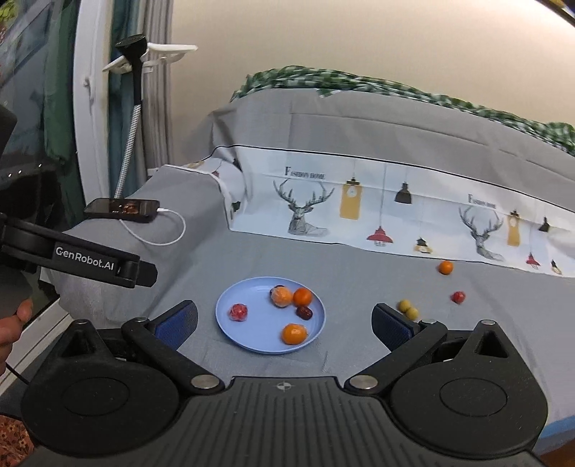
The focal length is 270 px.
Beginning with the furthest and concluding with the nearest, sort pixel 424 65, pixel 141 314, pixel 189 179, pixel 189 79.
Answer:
pixel 189 79
pixel 424 65
pixel 189 179
pixel 141 314

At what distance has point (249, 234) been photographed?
780mm

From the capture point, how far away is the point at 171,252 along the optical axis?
1.676ft

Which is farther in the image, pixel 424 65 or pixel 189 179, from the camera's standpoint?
pixel 424 65

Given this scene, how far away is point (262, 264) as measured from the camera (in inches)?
25.43

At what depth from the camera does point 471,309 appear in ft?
1.62

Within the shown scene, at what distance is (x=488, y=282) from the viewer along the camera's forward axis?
575 mm

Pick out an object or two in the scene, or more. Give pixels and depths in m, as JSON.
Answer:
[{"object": "light blue plate", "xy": [252, 333], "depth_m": 0.445}, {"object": "phone", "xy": [122, 207], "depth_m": 0.469}, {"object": "red wrapped fruit", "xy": [238, 311], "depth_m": 0.459}]

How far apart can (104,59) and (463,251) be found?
1522 mm

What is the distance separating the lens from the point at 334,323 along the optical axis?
0.48m

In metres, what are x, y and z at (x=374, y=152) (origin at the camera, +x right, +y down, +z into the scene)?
(0.277, -0.276, 0.777)

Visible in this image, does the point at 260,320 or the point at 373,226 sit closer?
the point at 260,320

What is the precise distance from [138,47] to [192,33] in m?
0.42

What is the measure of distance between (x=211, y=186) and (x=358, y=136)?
0.47 metres

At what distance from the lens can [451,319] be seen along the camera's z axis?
474 millimetres

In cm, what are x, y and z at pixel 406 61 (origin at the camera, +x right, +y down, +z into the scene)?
(45.0, -66.5, 76.2)

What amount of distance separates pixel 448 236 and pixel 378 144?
0.37 m

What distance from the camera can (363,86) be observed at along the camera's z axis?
2.560 ft
